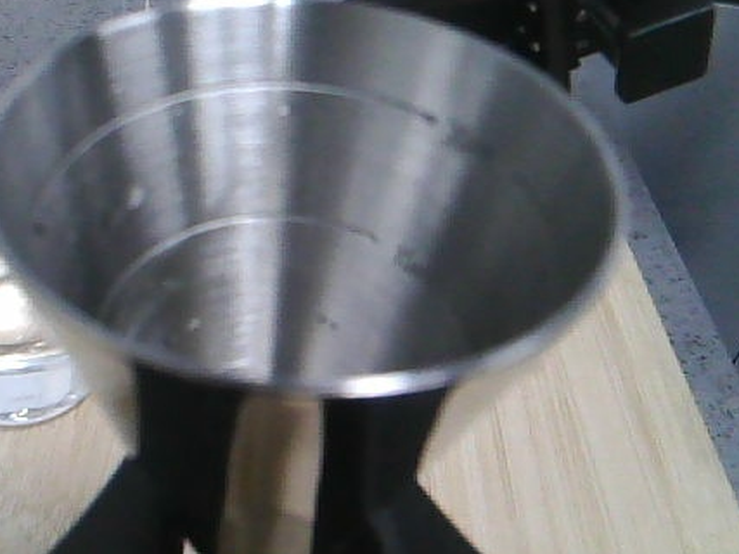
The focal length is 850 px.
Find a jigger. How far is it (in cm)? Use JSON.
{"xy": [295, 220], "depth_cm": 11.6}
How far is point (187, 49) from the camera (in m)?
0.100
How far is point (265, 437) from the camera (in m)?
0.064
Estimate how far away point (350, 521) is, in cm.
8.2
